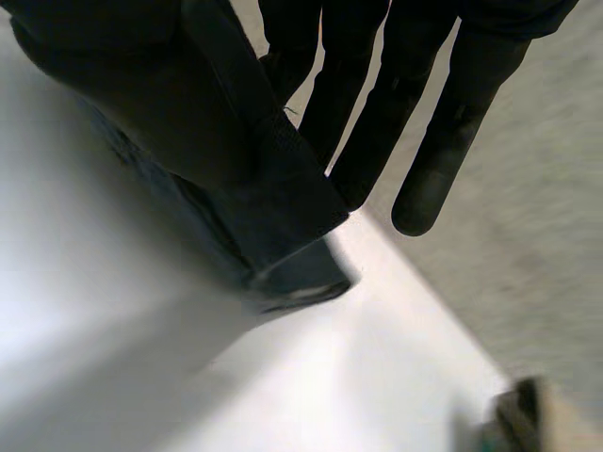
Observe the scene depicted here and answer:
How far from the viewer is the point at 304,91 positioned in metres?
0.76

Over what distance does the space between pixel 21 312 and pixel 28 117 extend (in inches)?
7.68

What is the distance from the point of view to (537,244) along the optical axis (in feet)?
1.98

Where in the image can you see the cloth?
[218,141]

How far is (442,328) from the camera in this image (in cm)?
60.8

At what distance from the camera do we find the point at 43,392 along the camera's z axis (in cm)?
19.9

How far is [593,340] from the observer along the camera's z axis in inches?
23.10

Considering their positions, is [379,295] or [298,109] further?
[298,109]

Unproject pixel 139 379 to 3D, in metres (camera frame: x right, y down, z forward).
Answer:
(-0.100, 0.099, 0.233)

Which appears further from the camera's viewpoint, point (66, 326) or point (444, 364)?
point (444, 364)

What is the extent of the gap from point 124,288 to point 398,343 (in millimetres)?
347

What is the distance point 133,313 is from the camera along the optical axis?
10.29 inches

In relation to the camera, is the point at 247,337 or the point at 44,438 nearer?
the point at 44,438

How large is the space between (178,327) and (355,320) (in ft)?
0.76

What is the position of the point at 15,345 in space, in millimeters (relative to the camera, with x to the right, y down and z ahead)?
(-158, 69, 206)

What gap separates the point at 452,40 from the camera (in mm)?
618

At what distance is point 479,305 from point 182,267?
1.825 feet

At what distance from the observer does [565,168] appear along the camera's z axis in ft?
1.86
